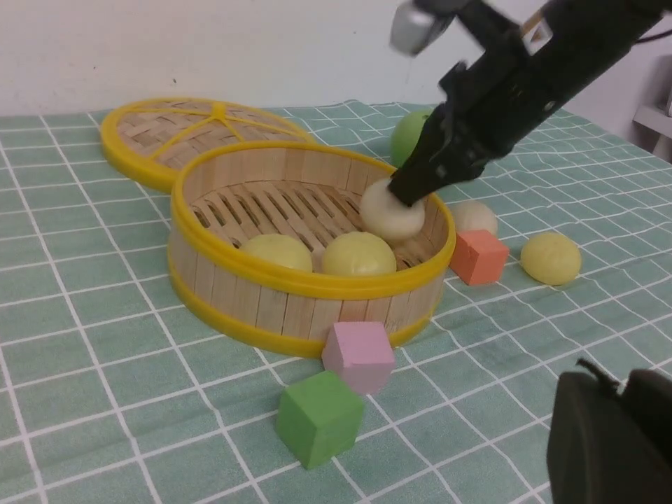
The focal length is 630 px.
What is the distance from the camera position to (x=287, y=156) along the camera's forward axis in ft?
1.863

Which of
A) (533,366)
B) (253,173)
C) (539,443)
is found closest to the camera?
(539,443)

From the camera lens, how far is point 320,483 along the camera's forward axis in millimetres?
339

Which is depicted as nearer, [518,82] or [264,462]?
[264,462]

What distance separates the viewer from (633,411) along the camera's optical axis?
98 mm

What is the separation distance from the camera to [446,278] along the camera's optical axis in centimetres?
54.6

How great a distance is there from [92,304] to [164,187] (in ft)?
0.530

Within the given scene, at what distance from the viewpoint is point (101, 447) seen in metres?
0.332

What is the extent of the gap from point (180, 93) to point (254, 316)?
1.338ft

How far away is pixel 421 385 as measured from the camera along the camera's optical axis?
0.420 metres

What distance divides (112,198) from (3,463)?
0.272 metres

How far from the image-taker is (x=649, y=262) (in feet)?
2.120

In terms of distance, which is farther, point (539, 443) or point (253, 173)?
point (253, 173)

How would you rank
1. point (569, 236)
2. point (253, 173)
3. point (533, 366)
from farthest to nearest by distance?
1. point (569, 236)
2. point (253, 173)
3. point (533, 366)

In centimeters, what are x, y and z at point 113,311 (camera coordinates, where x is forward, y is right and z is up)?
(42.1, -14.5, -3.9)

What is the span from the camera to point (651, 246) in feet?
2.238

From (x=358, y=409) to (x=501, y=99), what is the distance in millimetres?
224

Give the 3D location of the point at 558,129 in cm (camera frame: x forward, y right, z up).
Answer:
(100.9, 35.8, 19.7)

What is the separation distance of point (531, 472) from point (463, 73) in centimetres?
26.7

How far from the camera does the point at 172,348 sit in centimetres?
40.3

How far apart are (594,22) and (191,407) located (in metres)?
0.331

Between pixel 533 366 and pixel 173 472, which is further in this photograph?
pixel 533 366

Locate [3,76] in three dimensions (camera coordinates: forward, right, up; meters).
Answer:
(0.621, -0.316, 0.167)
